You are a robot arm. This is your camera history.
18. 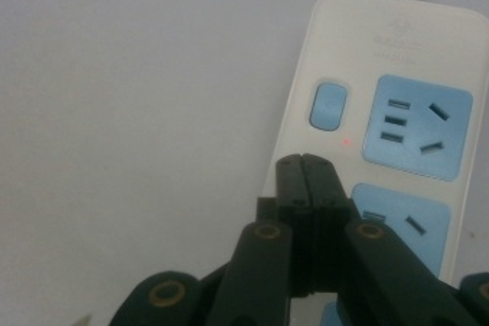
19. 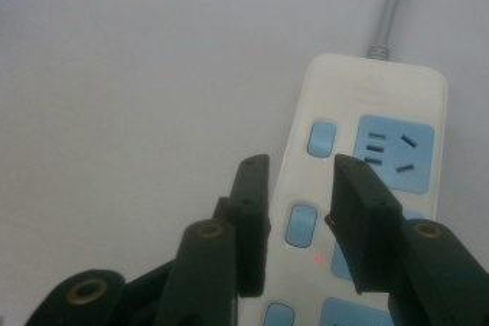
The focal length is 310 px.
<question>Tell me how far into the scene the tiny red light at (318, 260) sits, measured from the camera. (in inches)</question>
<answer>5.2 inches</answer>
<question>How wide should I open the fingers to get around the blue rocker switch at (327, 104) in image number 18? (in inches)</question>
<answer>0.5 inches</answer>
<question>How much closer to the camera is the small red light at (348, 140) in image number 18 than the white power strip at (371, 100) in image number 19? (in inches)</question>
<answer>1.5 inches</answer>
